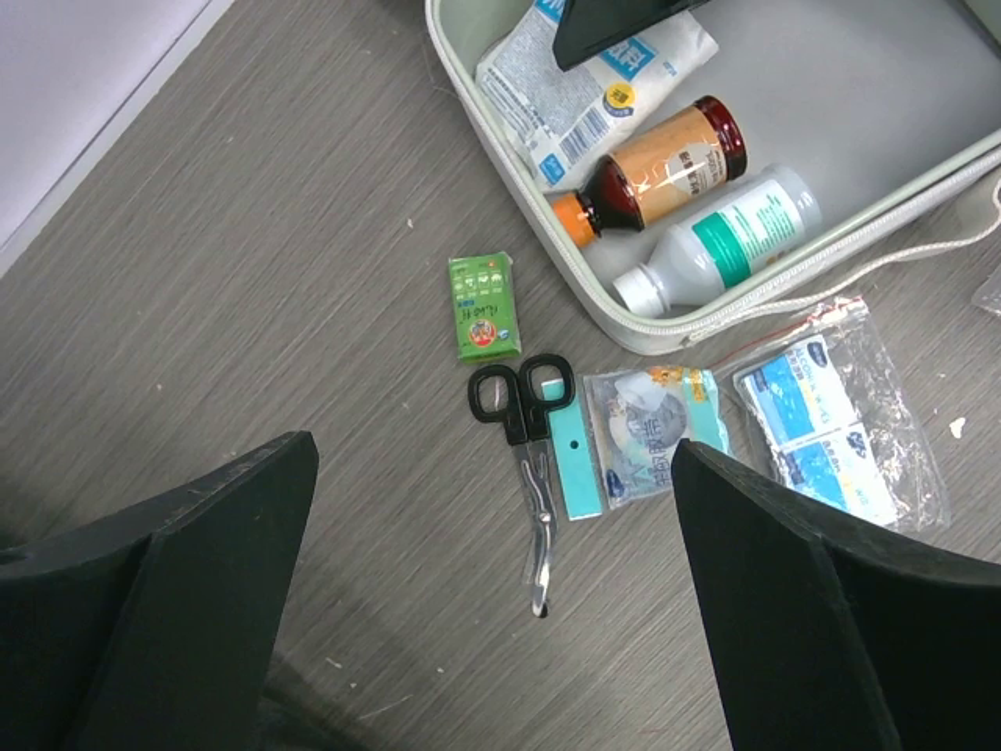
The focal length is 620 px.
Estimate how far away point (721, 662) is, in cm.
11.7
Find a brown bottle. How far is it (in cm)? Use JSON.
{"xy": [693, 152], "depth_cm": 29.8}
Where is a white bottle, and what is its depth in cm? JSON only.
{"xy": [728, 241], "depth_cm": 29.0}
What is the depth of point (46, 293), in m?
0.43
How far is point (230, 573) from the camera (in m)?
0.10
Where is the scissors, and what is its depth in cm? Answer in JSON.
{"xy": [523, 415], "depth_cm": 35.3}
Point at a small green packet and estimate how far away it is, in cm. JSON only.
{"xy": [488, 335], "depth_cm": 34.4}
